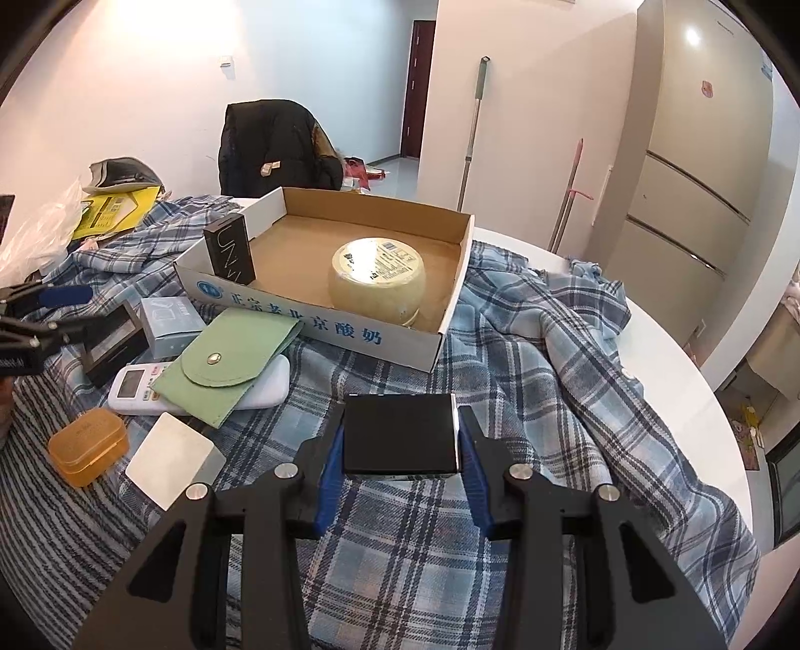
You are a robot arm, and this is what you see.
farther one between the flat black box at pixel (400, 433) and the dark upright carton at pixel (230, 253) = dark upright carton
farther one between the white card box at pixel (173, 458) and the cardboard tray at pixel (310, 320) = cardboard tray
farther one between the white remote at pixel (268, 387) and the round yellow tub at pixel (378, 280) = round yellow tub
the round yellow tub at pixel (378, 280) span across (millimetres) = 63
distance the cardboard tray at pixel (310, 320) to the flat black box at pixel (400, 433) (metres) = 0.123
